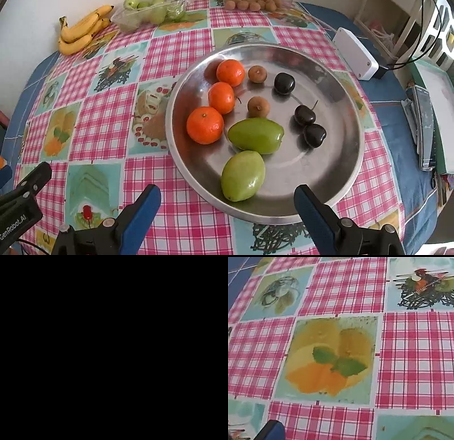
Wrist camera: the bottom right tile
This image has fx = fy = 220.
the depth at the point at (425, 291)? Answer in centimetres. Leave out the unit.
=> 27.1
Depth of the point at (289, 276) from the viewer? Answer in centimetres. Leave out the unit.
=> 37.3
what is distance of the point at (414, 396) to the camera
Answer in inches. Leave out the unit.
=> 7.8
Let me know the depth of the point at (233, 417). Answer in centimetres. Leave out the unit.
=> 24.6
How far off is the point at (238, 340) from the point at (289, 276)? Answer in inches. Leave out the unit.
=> 5.7
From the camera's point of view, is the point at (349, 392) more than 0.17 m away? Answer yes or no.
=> Yes
